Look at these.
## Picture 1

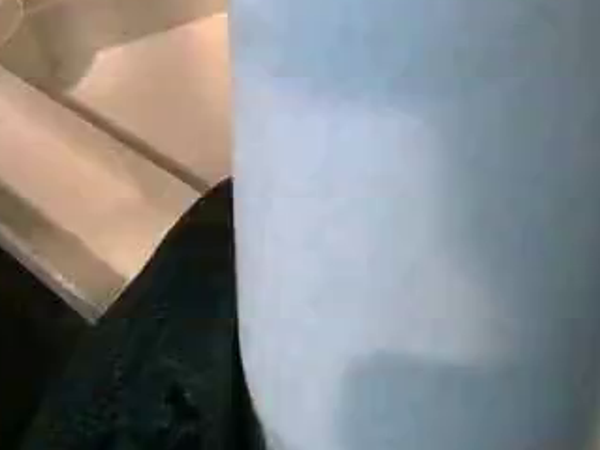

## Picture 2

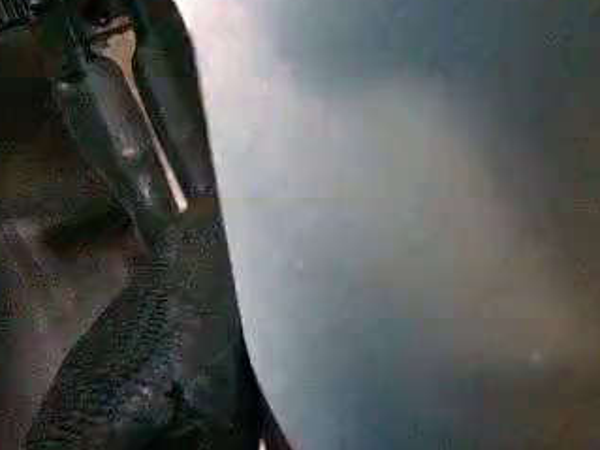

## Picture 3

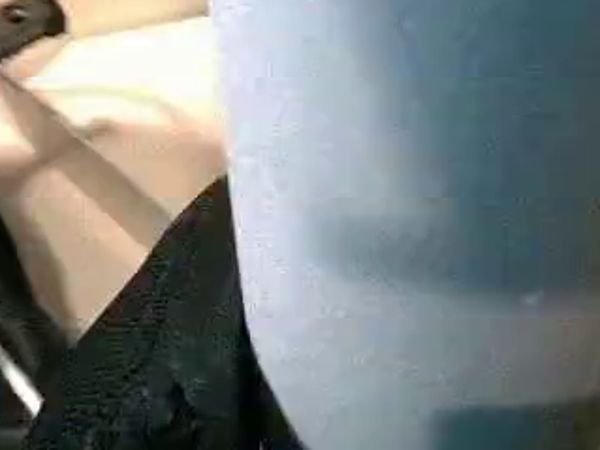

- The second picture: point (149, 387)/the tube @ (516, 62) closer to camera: the tube @ (516, 62)
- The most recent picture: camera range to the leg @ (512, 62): 4.2 cm
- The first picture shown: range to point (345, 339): 6.3 cm
